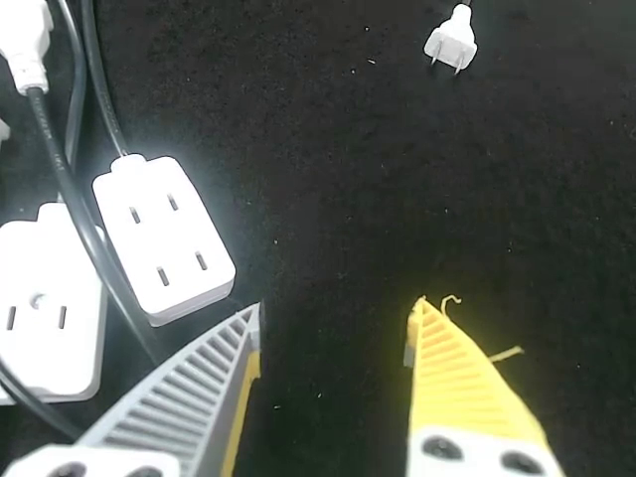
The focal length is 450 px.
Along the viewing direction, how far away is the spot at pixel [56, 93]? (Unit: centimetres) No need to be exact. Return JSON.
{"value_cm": 17}
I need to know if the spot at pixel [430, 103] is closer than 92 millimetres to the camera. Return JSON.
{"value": false}
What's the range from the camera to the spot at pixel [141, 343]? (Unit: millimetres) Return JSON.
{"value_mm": 135}
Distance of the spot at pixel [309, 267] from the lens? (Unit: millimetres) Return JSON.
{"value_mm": 176}
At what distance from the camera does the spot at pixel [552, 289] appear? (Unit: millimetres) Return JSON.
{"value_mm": 203}
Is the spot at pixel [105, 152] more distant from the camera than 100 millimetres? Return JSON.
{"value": true}
